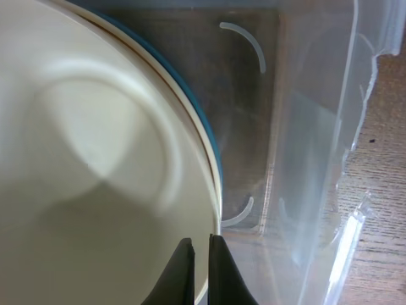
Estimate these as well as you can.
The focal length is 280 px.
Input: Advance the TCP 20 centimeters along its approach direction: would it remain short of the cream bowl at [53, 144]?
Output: no
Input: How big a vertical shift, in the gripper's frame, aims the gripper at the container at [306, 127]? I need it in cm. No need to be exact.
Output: The up/down offset of the container at [306, 127] from the tool axis, in the gripper's own frame, is 1 centimeter up.
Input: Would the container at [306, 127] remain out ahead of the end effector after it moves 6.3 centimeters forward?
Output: yes
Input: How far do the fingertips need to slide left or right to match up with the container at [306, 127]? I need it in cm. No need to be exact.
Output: The left-right offset of the container at [306, 127] with respect to the end effector is 7 centimeters to the right.
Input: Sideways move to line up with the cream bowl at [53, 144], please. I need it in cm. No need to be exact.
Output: The sideways correction needed to align the end effector with the cream bowl at [53, 144] is 9 centimeters to the left.
